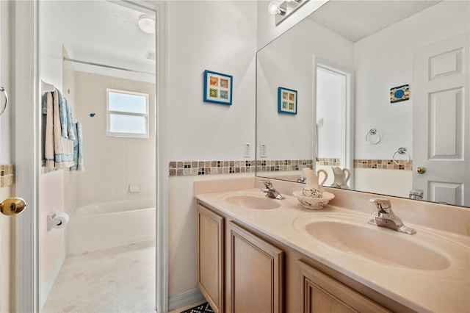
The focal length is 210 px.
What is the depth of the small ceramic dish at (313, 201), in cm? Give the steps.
Edges: (293, 195), (335, 196)
Physical span ≈ 22.3 cm
Apparent span = sqrt((335 - 293)^2 + (196 - 195)^2) = 42 px
Depth = focal length * physical span / apparent span = 210 * 22.3 / 42 = 111.5 cm
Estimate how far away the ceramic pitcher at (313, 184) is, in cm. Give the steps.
Edges: (310, 168), (310, 197)
Physical span ≈ 15.8 cm
Apparent span = 197 - 168 = 29 px
Depth = focal length * physical span / apparent span = 210 * 15.8 / 29 = 114.4 cm
